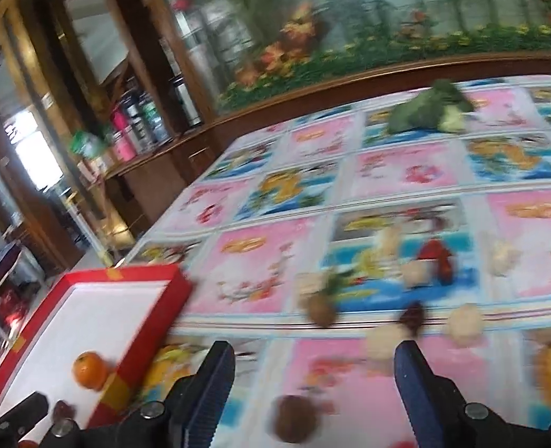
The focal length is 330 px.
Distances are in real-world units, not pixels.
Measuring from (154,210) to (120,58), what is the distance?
4.160 m

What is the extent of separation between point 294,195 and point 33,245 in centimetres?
401.1

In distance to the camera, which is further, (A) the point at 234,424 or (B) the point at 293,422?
(A) the point at 234,424

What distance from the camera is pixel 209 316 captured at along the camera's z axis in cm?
26.9

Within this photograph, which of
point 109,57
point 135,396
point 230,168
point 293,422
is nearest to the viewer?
point 293,422

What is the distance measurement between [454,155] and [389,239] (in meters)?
0.169

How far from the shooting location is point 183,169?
1.557 m

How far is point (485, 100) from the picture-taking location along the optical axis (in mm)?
412

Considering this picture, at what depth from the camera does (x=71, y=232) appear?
3.384 m

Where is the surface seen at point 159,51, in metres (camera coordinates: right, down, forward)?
(-0.639, -0.942, 1.501)

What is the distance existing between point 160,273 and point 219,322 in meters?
0.101

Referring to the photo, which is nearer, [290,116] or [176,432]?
[176,432]

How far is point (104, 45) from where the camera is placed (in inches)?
157.70

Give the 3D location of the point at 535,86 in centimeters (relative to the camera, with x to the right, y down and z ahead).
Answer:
(41.8, -25.2, 37.5)

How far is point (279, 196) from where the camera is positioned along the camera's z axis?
1.351ft

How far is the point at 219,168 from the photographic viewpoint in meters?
0.611

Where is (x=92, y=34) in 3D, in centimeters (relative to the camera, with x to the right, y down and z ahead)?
(-281.9, -293.3, 371.5)

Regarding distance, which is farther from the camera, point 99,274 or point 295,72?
point 295,72

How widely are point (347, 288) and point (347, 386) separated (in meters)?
0.082

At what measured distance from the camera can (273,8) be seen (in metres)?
1.166

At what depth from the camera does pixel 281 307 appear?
24.3 centimetres

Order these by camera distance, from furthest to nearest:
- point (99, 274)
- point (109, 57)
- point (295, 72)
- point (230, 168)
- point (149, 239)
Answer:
point (109, 57) > point (295, 72) > point (230, 168) > point (149, 239) > point (99, 274)

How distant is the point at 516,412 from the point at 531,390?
0.051ft
